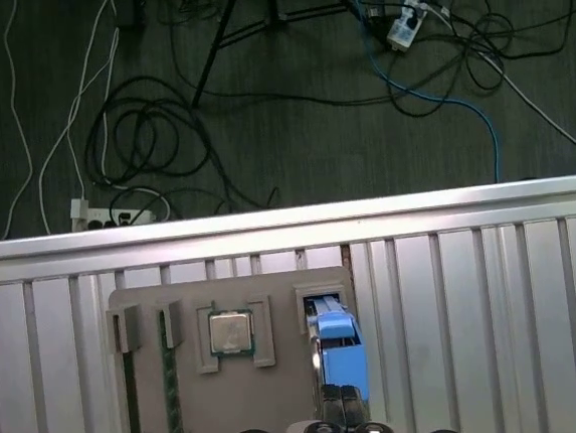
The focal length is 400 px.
**Suppose the robot picks up the processor chip @ (229, 332), then the disk. Which way does its hand move between the picks, left or right?
a) right
b) left**
a) right

**If a cursor moved straight across the picture from left to right, would it pass the disk before the processor chip @ (229, 332)?
a) yes
b) no**
b) no

**Which would a tape measure from the camera show a bigger reading for, the processor chip @ (229, 332) or the disk?
a) the disk
b) the processor chip**
b) the processor chip

